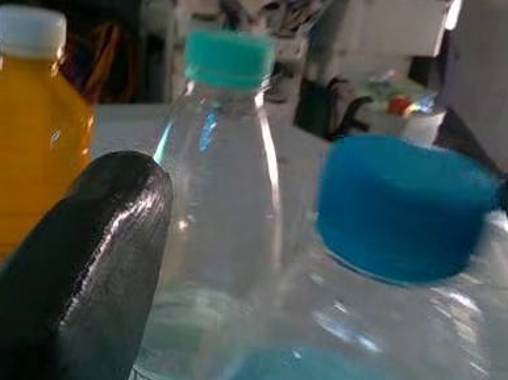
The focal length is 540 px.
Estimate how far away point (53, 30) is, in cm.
24.2
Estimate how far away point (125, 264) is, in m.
0.073
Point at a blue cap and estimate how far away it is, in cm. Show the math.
Location: (400, 204)
Edges: (319, 190), (480, 232)
Size in pixels = √((480 − 319)² + (232 − 190)²) = 166 px
Physical size ≈ 2.7 cm
Depth = focal length × physical size / size in pixels = 540 × 2.7 / 166 = 8.8 cm
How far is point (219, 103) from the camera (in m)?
0.188
